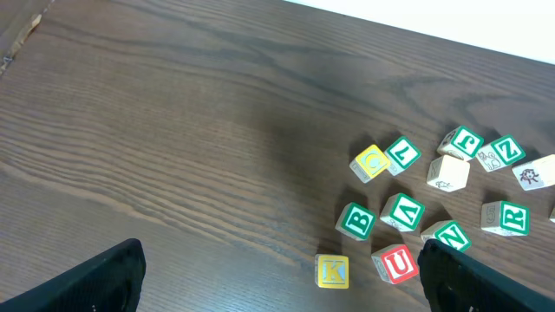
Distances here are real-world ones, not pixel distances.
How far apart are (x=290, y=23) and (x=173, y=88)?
0.189m

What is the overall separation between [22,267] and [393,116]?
465mm

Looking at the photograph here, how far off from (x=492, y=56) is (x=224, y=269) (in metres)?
0.456

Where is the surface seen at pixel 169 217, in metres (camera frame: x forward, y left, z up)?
(0.322, 0.127, -0.069)

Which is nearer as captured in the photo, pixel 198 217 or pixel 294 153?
pixel 198 217

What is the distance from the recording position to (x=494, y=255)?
1.030 ft

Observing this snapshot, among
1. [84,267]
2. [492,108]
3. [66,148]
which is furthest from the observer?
[492,108]

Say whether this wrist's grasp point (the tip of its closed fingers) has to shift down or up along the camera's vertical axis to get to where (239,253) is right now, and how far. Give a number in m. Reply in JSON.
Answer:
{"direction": "down", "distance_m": 0.073}

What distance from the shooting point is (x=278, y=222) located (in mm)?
322

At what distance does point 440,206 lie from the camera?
329 millimetres

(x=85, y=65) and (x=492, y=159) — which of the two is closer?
(x=492, y=159)

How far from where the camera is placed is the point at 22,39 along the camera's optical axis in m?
0.391

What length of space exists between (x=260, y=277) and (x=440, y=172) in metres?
0.228

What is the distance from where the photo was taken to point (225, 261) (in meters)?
0.309

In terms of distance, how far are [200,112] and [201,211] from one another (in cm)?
12.6

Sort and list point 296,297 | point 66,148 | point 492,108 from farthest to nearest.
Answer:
point 492,108
point 66,148
point 296,297

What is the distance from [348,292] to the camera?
301 millimetres

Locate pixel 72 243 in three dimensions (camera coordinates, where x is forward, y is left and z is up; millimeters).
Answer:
(312, 233, -98)

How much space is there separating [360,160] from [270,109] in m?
0.130

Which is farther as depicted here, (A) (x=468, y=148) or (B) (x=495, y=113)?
(B) (x=495, y=113)

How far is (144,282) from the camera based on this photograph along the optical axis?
0.989ft

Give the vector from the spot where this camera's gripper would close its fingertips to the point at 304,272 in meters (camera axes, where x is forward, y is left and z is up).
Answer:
(0.211, -0.028, -0.093)

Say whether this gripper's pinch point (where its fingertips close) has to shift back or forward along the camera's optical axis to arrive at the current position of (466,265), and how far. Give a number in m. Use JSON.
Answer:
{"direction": "back", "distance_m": 0.023}

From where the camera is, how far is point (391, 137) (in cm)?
35.4

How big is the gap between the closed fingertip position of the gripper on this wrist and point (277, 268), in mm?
230

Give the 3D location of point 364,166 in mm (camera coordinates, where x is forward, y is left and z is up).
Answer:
(310, -93, -11)

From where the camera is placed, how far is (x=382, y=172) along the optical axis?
1.112 ft
